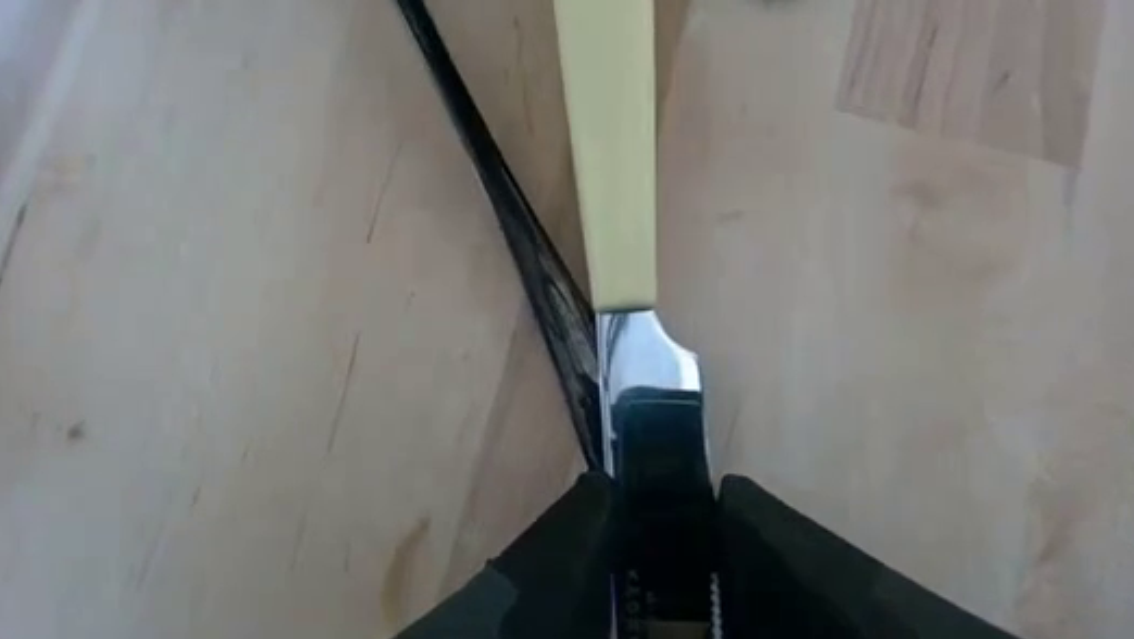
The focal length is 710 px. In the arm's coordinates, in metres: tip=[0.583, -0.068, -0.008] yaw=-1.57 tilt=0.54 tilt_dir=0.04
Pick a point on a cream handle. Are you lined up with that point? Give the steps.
Cream handle: pixel (622, 257)
Spot straight below the gripper: (671, 508)
Error right in the image ≈ -0.008 m
Error up in the image ≈ 0.035 m
Image right, in the arm's axes = (cos(yaw), sin(yaw)) = (cos(-1.57), sin(-1.57)) = (0.001, -1.000)
Image up, in the arm's axes = (-sin(yaw), cos(yaw)) = (1.000, 0.001)
Move = error right × image right + error up × image up = -0.008 × (0.001, -1.000) + 0.035 × (1.000, 0.001) = (0.035, 0.008) m
Goal = tip + move = (0.583, -0.068) + (0.035, 0.008) = (0.618, -0.060) m
Length of the move = √(0.035² + 0.008²) = 0.036 m
Lined up (within 0.02 m)? 0.036 ≥ 0.02, so no
